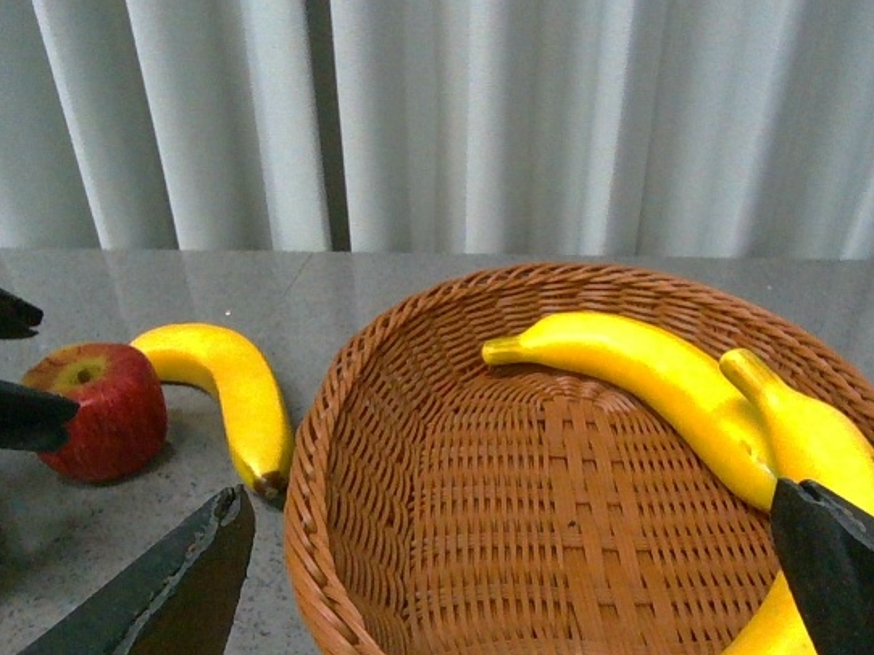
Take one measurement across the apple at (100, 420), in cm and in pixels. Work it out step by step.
Physical size ≈ 7.5 cm
Opposite edges: (82, 344), (114, 479)
Size in the image = √((114 - 82)² + (479 - 344)²) = 139 px
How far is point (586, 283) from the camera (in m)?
0.406
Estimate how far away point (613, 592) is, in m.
0.260
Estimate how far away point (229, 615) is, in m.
0.090
